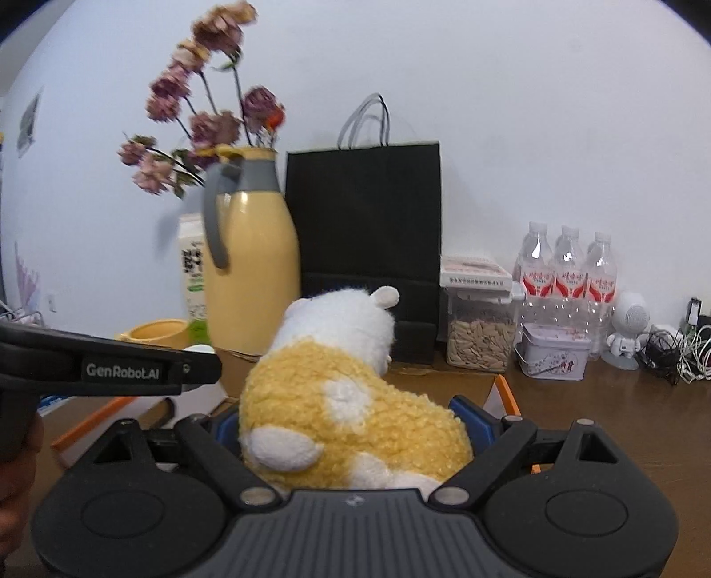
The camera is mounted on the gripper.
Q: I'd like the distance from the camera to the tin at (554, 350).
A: 16.3 inches
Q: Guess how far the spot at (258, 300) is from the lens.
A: 15.8 inches
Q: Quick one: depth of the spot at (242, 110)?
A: 15.4 inches
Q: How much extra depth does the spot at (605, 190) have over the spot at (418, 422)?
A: 12.9 inches
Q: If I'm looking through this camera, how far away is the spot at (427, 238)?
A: 17.4 inches
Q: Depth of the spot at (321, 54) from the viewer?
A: 19.6 inches
